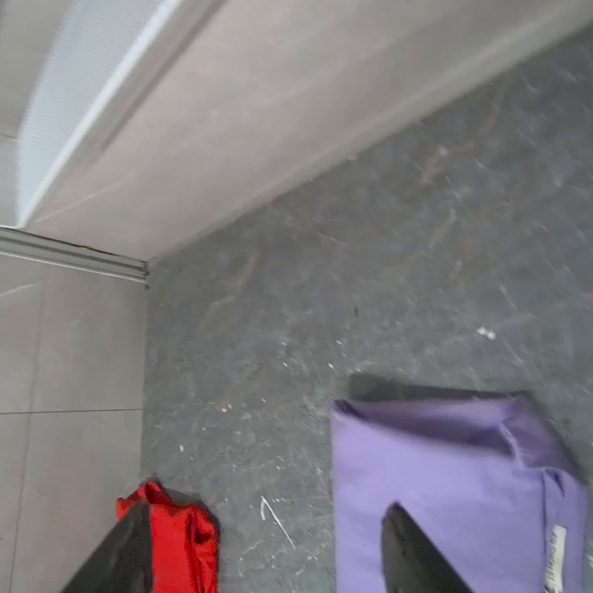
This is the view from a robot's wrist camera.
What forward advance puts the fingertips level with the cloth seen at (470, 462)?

about 171 mm

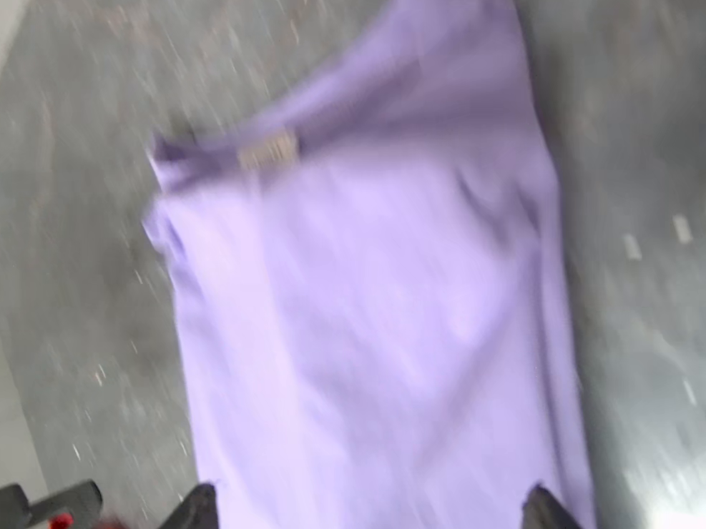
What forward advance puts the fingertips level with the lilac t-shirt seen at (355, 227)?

about 86 mm

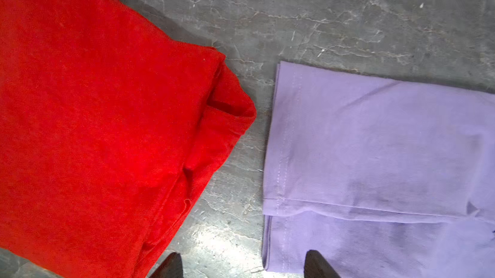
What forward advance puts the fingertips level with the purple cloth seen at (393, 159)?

about 107 mm

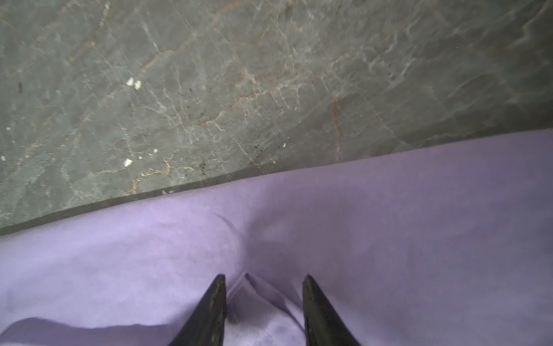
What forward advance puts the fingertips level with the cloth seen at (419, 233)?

about 6 mm

